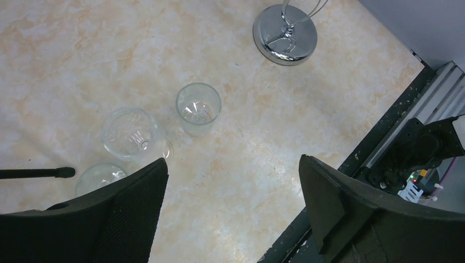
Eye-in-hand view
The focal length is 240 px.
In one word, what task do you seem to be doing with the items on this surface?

Tidying

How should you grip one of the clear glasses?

Gently, as it could break

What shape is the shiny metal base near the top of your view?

Round, like a disc

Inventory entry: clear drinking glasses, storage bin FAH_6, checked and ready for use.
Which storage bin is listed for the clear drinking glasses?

FAH_6

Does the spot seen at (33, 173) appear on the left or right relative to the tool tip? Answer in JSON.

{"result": "left"}

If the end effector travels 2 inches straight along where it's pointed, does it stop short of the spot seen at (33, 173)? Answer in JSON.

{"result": true}

